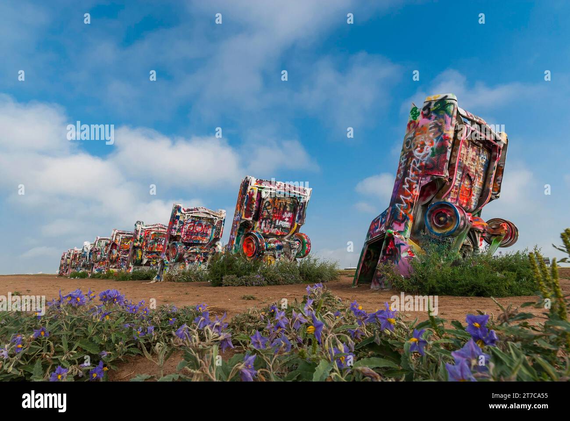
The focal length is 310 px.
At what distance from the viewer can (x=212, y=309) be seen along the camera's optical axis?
4.20 meters

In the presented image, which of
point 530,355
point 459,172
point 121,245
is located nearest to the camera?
point 530,355

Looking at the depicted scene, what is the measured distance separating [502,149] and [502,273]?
4770 mm

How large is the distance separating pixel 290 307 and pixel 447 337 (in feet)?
3.57

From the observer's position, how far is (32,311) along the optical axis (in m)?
3.06

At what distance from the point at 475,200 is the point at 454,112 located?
299cm

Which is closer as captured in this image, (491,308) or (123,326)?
(123,326)

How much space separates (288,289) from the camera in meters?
9.71

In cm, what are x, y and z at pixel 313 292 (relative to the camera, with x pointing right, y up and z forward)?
(22, -63, 239)

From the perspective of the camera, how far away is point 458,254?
25.5ft

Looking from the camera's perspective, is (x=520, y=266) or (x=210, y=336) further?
(x=520, y=266)

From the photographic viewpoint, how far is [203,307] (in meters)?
2.85

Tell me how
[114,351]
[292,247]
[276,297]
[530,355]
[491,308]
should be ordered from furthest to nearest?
[292,247] → [276,297] → [491,308] → [114,351] → [530,355]

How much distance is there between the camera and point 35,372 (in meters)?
1.79

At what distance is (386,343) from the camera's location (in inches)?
58.2

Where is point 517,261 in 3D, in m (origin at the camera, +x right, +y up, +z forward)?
(5.81, -1.28, 7.72)

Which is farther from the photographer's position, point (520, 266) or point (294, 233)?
point (294, 233)

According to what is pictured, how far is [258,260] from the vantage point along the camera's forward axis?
1399 centimetres

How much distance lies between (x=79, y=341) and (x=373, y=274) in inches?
342

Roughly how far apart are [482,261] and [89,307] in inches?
331

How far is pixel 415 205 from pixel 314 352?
8.04m

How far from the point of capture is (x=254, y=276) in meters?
12.5

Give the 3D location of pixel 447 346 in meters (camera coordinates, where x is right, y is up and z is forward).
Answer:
(0.85, -0.72, 1.63)
